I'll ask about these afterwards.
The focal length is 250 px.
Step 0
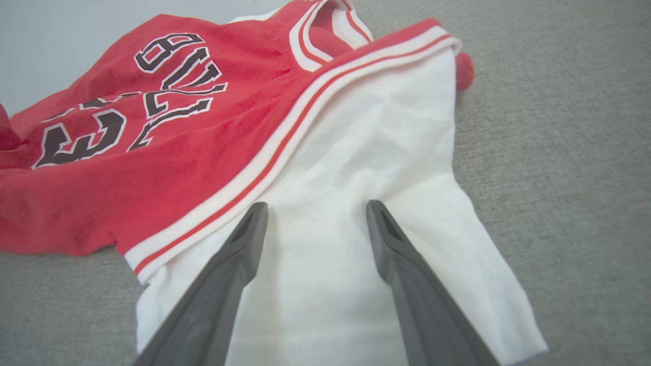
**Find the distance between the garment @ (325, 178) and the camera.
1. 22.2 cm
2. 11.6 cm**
2

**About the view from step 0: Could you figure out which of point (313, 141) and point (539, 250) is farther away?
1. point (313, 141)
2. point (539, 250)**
1

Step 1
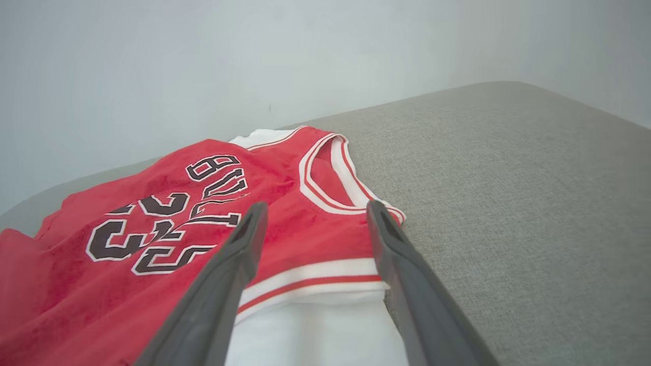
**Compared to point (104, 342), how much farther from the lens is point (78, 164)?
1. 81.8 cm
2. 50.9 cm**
2

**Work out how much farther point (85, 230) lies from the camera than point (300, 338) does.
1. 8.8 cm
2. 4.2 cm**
1

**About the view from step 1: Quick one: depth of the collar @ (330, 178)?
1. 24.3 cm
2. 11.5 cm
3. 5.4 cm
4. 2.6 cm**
1

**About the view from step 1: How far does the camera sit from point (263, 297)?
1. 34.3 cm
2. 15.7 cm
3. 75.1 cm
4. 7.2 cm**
2

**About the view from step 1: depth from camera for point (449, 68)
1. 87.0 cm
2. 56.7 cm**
2

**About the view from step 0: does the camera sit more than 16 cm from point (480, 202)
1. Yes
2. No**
2

